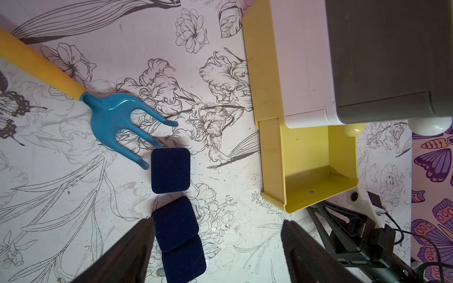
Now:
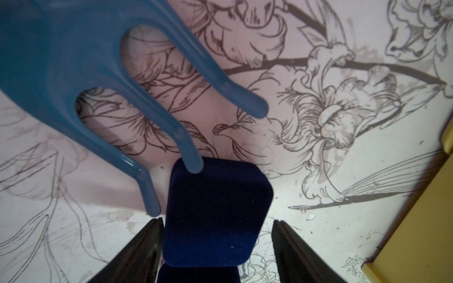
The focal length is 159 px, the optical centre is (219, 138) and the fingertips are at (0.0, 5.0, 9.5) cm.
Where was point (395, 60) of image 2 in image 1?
[221, 104]
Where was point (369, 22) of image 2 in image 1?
[207, 96]
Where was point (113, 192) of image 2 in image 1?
[127, 173]
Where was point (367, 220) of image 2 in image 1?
[248, 168]
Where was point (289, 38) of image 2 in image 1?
[183, 104]
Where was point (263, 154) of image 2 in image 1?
[187, 144]
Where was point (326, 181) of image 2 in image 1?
[219, 151]
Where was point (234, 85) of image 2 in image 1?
[168, 120]
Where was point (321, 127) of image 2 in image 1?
[206, 130]
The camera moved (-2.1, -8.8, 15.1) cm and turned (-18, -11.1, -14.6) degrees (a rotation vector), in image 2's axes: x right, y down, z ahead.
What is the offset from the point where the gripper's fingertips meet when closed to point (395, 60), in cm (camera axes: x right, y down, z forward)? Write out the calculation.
In image 1: (221, 104)
Lens distortion: small
Corrected for the turn = (221, 104) rotated by (18, 11.1, 14.6) degrees = (272, 51)
Shift in x = 272 - 395 = -123 px
Pixels from centre = 272 - 219 = 53 px
Depth = (focal length * move right - pixels from centre * move ahead) / shift = (159 * (-2.1) - 53 * 15.1) / (-123) = (-333.9 - 800.3) / (-123) = -1134.2 / (-123) = 9.2 cm
Right of the camera ~ 10.2 cm
Down from the camera ~ -4.2 cm
Offset = (right, down, depth) - fingertips = (10.2, -4.2, 9.2) - (0.0, 5.0, 9.5) = (10.2, -9.2, -0.3) cm
Between the fingers? no
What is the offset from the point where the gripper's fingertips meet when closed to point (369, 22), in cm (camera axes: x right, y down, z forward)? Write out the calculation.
In image 1: (207, 96)
Lens distortion: small
Corrected for the turn = (207, 96) rotated by (18, 11.1, 14.6) degrees = (258, 37)
Shift in x = 258 - 369 = -111 px
Pixels from centre = 258 - 219 = 39 px
Depth = (focal length * move right - pixels from centre * move ahead) / shift = (159 * (-2.1) - 39 * 15.1) / (-111) = (-333.9 - 588.9) / (-111) = -922.8 / (-111) = 8.3 cm
Right of the camera ~ 7.9 cm
Down from the camera ~ -5.7 cm
Offset = (right, down, depth) - fingertips = (7.9, -5.7, 8.3) - (0.0, 5.0, 9.5) = (7.9, -10.7, -1.2) cm
Between the fingers? no
